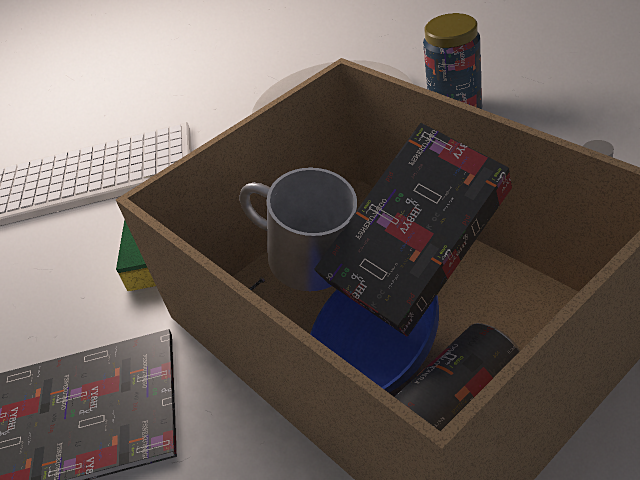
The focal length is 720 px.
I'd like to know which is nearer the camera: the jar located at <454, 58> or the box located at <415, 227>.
The box.
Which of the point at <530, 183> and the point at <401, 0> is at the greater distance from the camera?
The point at <401, 0>.
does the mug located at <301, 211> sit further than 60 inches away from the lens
Nope.
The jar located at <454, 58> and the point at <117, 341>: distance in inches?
20.6 inches.
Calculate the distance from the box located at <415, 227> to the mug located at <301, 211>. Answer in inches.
5.7 inches.
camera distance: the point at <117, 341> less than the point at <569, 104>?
Yep.
